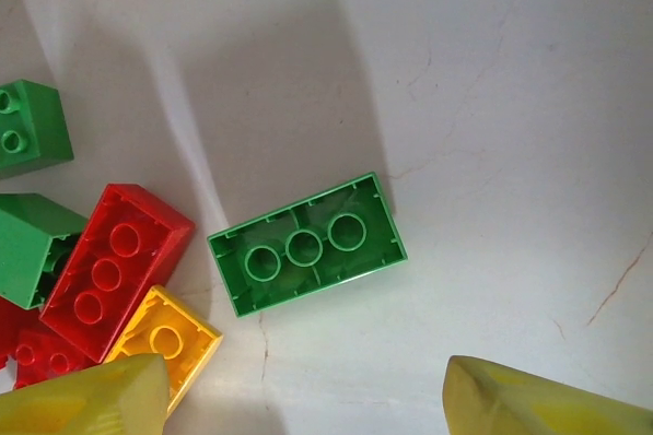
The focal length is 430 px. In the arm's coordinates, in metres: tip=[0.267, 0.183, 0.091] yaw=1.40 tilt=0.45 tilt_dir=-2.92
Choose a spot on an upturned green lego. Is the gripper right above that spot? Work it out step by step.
Upturned green lego: pixel (306, 243)
Where the gripper would land: (341, 297)
Error right in the picture ≈ -0.010 m
Error up in the picture ≈ 0.024 m
Picture right, in the arm's axes = (cos(yaw), sin(yaw)) = (cos(1.40), sin(1.40)) = (0.170, 0.985)
Picture up, in the arm's axes = (-sin(yaw), cos(yaw)) = (-0.985, 0.170)
Move = error right × picture right + error up × picture up = -0.010 × (0.170, 0.985) + 0.024 × (-0.985, 0.170) = (-0.025, -0.006) m
Goal = tip + move = (0.267, 0.183) + (-0.025, -0.006) = (0.242, 0.177) m
Length of the move = √((-0.025)² + (-0.006)²) = 0.026 m
Lined up (within 0.02 m)? 0.026 ≥ 0.02, so no
